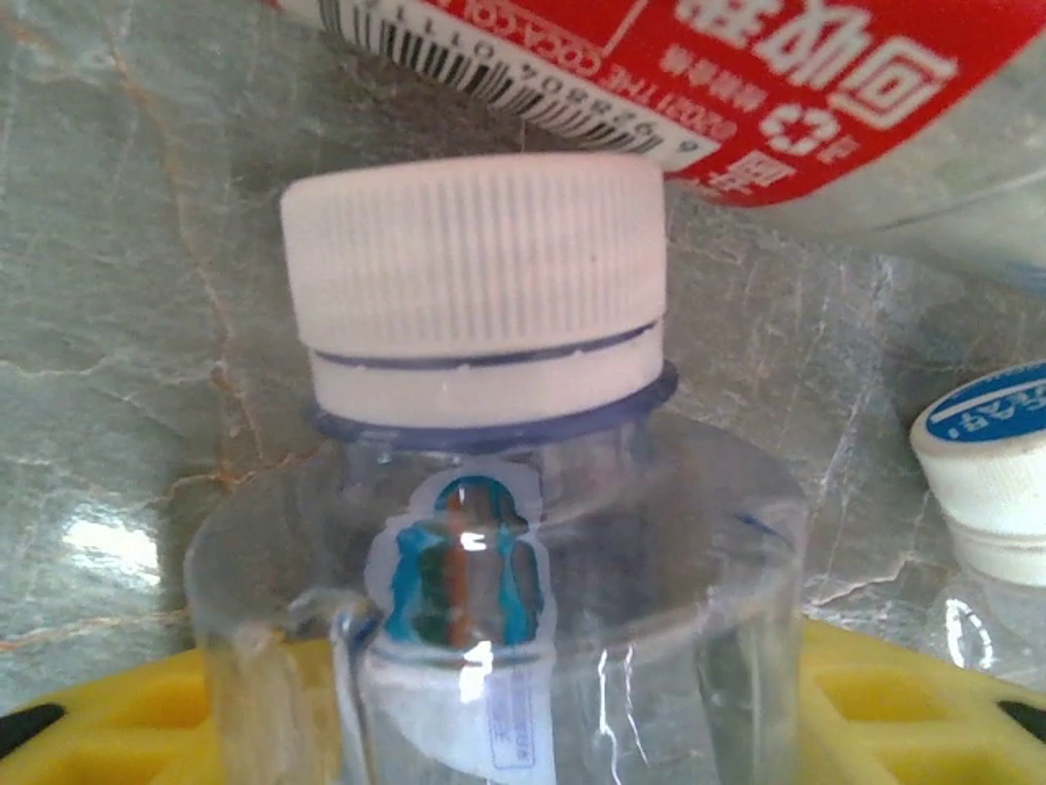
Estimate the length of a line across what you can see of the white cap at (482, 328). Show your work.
True size ≈ 2.5 cm
Edges: (469, 159), (490, 423)
Size in pixels = √((490 - 469)² + (423 - 159)²) = 265 px
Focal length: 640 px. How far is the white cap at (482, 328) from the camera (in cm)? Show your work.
Depth = focal length × true size / size in pixels = 640 × 2.5 / 265 = 6.0 cm
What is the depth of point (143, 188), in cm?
7.5
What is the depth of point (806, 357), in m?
0.099
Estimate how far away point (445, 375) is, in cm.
6.3
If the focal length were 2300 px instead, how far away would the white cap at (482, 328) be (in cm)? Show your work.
Depth = focal length × true size / size in pixels = 2300 × 2.5 / 265 = 21.7 cm
